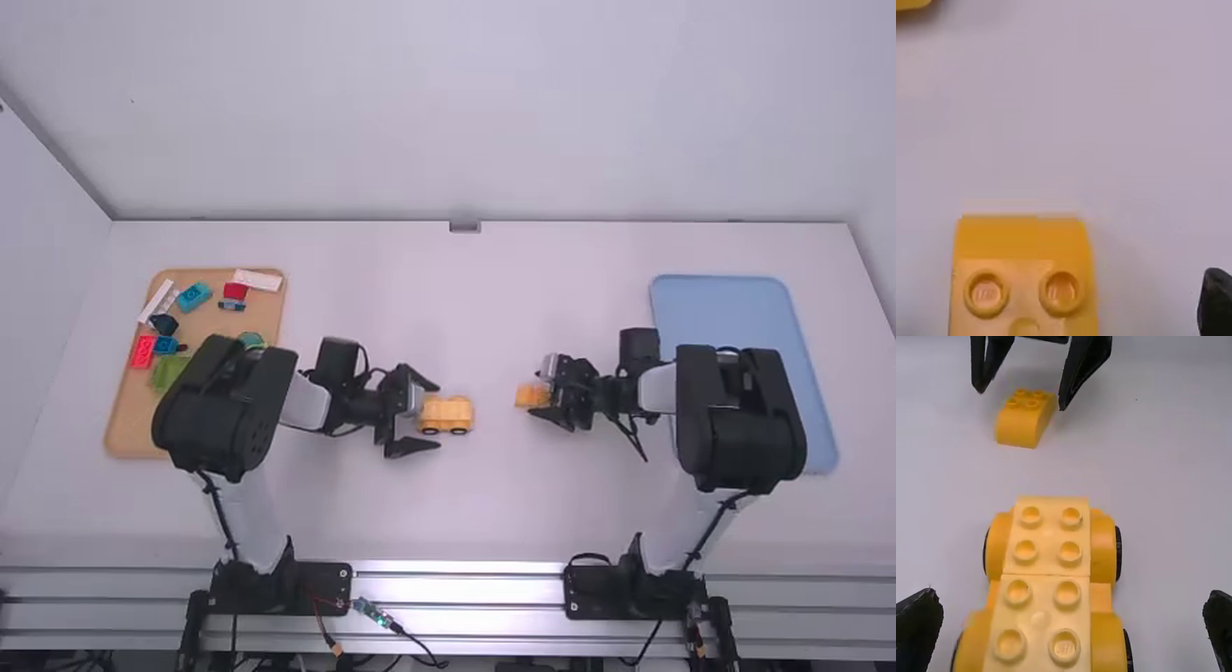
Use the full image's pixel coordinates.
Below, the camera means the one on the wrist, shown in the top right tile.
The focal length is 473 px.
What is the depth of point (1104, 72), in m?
0.161
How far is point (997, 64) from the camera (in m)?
0.160
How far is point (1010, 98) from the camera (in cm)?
15.3
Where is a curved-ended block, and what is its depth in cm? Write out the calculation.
Location: (1023, 315)
Endpoints: (949, 311), (1097, 311)
Size in the image = 1097 - 949 = 148 px
True size ≈ 3.1 cm
Distance from the camera = focal length * true size / size in the image = 473 * 3.1 / 148 = 9.9 cm
